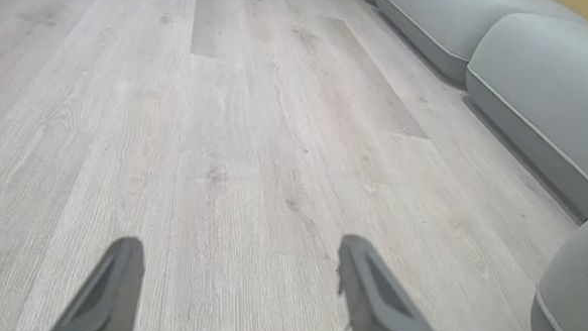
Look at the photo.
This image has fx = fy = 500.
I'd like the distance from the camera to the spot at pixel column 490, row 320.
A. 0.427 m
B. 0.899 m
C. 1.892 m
B
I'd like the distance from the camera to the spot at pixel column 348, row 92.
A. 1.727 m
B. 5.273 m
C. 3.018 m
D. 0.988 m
A
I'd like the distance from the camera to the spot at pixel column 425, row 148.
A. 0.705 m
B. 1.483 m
B
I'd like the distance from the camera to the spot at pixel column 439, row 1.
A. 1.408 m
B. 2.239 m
B
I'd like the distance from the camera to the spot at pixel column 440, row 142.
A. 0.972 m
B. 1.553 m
B
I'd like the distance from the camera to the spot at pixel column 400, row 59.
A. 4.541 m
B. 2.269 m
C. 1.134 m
B
